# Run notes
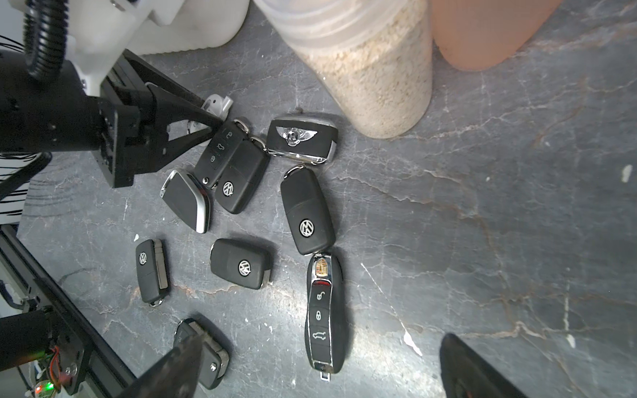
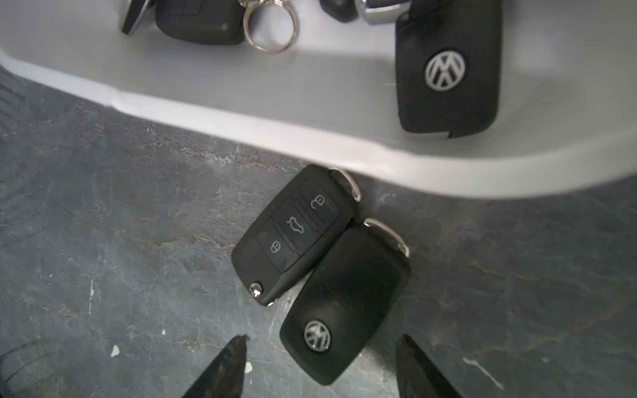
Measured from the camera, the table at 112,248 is 182 millimetres away.
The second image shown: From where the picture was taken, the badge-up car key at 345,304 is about 98 millimetres away.
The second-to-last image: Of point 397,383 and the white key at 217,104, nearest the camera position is point 397,383.
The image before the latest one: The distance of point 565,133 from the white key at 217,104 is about 279 millimetres.
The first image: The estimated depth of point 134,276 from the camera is 307 millimetres.
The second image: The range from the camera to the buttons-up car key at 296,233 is 105 millimetres.
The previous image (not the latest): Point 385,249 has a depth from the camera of 179 millimetres.
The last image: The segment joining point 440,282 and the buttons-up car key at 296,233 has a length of 62 millimetres.
